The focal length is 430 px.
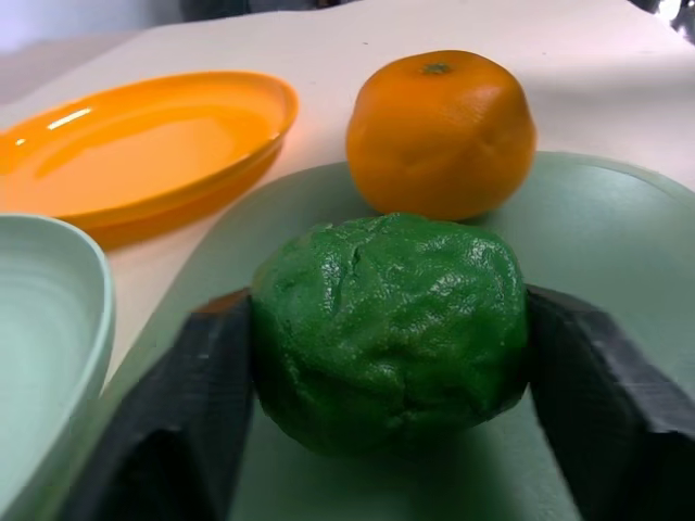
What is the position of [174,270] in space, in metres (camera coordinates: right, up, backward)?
(-0.072, -0.004, -0.177)

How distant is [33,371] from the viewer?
5.50 inches

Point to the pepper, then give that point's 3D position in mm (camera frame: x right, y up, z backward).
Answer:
(390, 325), at (8, -11, -78)

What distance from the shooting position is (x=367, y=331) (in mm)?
78

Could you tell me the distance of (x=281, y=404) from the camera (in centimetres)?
8.6

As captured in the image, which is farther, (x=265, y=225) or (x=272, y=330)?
(x=265, y=225)

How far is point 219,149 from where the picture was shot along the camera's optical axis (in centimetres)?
26.0

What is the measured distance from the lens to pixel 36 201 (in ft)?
0.78

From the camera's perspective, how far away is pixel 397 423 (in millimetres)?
79

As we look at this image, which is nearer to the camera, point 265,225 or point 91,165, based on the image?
point 265,225

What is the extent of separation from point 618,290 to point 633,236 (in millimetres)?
32

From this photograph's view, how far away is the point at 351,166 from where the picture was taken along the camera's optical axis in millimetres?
165

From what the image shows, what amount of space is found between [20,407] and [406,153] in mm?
147

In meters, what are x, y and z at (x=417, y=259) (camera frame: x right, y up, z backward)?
(0.014, 0.000, -0.087)

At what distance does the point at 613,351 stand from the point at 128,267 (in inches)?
7.04

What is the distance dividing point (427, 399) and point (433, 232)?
0.04 metres

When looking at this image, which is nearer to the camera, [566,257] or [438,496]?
[438,496]

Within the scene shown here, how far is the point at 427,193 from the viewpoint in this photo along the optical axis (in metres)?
0.15
